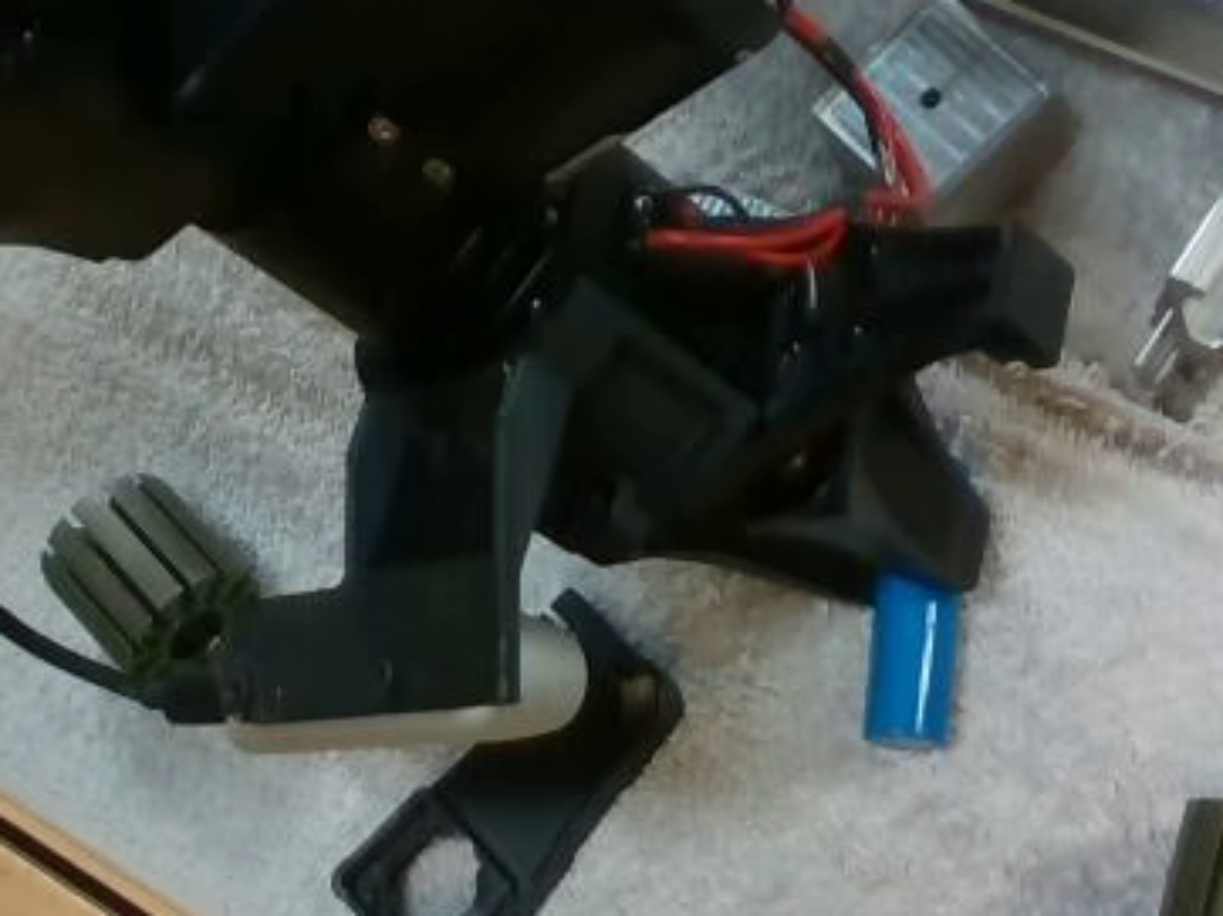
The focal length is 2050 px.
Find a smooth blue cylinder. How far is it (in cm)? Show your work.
Location: (917, 654)
Edges: (908, 750), (921, 581)
Apparent size = sqrt((921 - 908)^2 + (750 - 581)^2) = 169 px
Actual size ≈ 3.7 cm
Distance from the camera = focal length * actual size / apparent size = 2050 * 3.7 / 169 = 44.9 cm
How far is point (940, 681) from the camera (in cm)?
44.8
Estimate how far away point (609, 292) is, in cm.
36.0
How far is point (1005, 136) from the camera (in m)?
0.453
